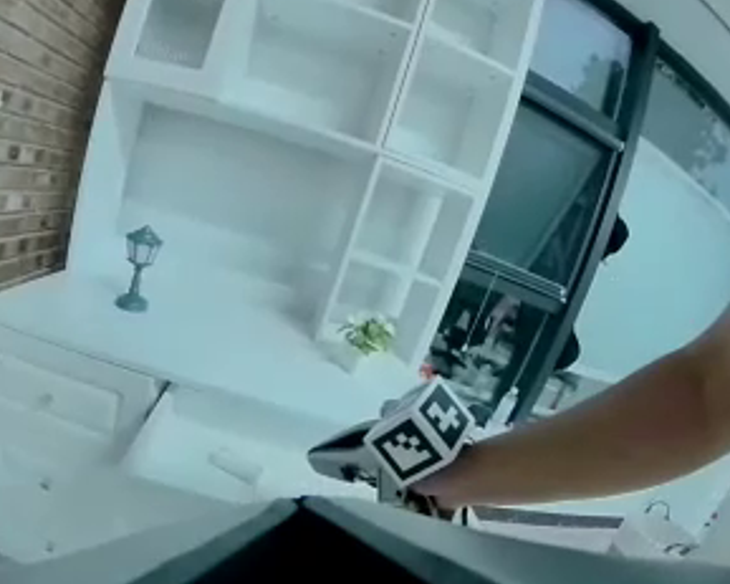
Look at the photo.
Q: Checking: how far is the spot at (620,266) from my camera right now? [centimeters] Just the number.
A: 190.6
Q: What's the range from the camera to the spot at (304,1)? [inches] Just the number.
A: 32.1
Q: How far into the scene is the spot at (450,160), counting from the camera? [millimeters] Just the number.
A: 1164
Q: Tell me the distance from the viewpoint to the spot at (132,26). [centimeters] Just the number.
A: 69.8
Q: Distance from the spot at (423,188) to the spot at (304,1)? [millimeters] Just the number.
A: 593
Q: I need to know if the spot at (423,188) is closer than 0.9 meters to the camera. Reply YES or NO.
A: NO
